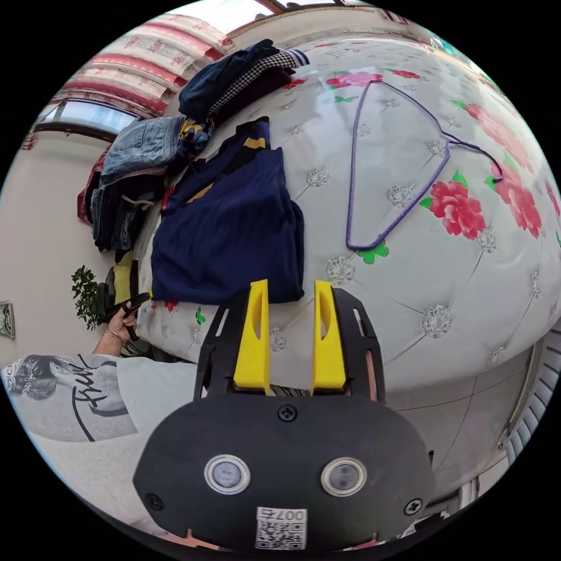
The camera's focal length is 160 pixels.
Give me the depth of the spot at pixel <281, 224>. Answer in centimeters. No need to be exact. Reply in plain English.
About 23 cm.
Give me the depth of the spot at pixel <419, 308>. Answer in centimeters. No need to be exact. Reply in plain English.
About 14 cm.
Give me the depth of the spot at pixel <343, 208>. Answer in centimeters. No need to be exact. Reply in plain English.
About 20 cm.
